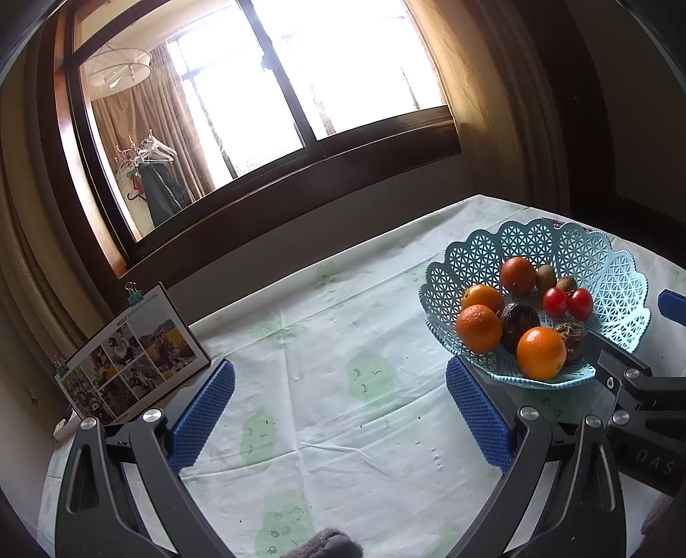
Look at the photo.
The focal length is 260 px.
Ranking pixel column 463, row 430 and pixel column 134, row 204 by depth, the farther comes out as pixel column 134, row 204.
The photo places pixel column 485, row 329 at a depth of 174 mm.
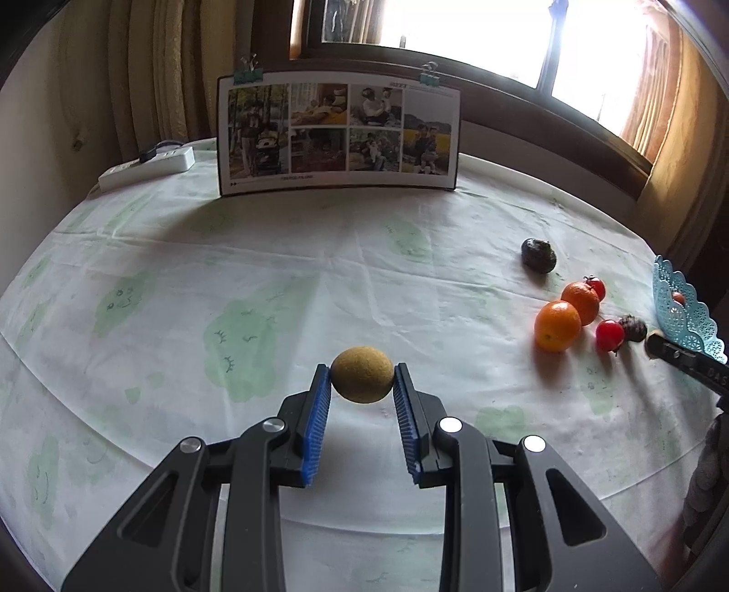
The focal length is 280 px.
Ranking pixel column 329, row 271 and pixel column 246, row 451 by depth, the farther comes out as pixel column 329, row 271.
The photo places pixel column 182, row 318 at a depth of 161 mm.
